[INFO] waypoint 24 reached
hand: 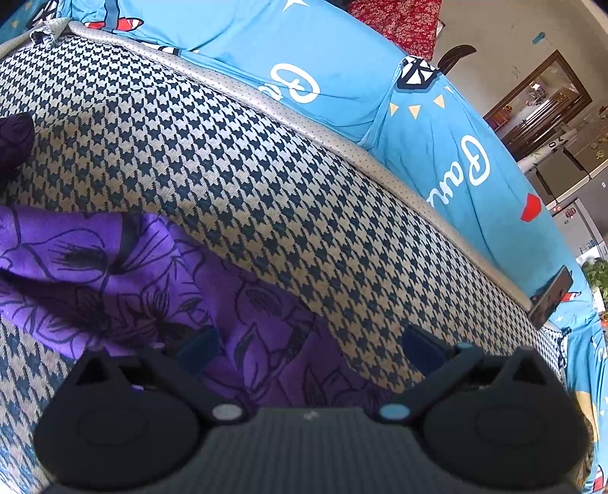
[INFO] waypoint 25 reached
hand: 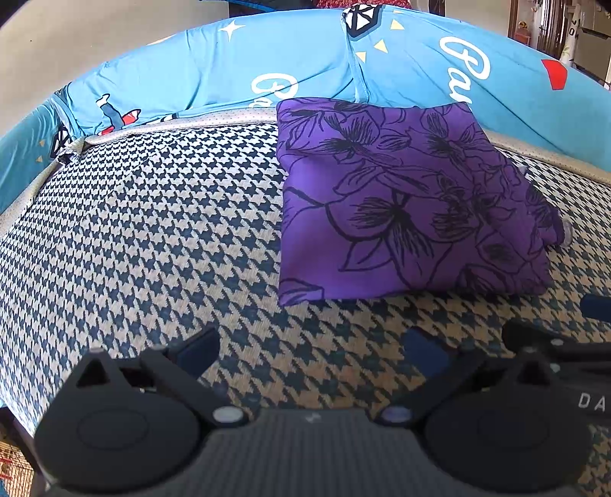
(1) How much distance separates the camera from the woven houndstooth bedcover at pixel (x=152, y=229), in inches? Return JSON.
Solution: {"answer_in": 11.1}
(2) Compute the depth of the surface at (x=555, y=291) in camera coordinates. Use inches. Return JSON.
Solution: {"answer_in": 7.9}
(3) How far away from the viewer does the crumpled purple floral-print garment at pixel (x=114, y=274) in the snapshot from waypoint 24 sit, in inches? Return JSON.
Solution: {"answer_in": 6.6}
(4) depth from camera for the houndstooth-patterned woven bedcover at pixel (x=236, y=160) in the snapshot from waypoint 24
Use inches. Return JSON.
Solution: {"answer_in": 11.1}
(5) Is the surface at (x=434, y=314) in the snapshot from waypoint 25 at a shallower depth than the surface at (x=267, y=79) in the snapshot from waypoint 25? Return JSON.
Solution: {"answer": true}
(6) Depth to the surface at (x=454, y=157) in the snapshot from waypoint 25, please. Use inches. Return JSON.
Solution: {"answer_in": 10.2}
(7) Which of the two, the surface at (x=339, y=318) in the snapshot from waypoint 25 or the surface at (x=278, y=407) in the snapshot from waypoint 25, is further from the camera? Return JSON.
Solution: {"answer": "surface at (x=339, y=318) in the snapshot from waypoint 25"}
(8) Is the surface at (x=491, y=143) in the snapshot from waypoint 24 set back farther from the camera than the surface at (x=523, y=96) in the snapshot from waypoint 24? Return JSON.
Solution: {"answer": false}
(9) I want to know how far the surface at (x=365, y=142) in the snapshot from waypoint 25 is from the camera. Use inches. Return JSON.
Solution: {"answer_in": 10.6}
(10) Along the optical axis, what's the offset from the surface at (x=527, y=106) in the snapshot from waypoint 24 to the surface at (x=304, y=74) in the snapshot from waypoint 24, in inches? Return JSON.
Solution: {"answer_in": -105.1}
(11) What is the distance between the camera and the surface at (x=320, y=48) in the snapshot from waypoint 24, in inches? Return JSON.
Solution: {"answer_in": 12.0}
